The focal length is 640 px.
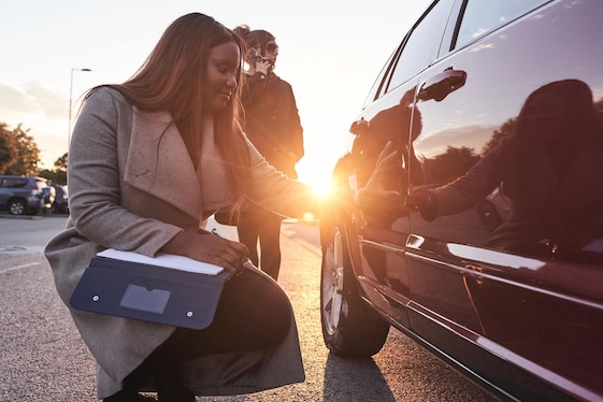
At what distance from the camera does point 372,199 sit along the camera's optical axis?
2416 mm

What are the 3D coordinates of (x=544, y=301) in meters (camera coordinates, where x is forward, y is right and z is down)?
(1.29, 0.49, 0.20)

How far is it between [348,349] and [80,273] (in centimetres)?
157

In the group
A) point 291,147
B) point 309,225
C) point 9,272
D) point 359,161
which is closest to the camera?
point 359,161

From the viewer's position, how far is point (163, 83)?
228 centimetres

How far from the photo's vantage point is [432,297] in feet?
6.39

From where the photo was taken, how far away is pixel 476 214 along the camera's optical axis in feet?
5.26

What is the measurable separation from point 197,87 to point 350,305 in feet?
4.48

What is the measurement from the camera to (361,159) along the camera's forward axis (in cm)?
294

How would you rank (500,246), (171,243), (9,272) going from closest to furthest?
(500,246) < (171,243) < (9,272)

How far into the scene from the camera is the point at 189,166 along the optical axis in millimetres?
2294

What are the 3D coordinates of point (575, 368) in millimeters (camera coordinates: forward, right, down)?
(1194, 515, 314)

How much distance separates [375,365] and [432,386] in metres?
0.40

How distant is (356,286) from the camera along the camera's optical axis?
304 cm

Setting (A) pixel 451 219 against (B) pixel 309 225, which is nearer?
(A) pixel 451 219

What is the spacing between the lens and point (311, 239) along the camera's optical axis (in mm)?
17061

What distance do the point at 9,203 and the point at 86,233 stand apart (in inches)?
1001

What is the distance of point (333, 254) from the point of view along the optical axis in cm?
349

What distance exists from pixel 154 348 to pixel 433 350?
0.89 metres

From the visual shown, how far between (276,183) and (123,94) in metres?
0.71

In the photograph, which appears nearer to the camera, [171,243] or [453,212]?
[453,212]

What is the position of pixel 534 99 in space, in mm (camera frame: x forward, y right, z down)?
(1382, 507, -221)

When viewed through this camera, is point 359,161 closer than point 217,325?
No
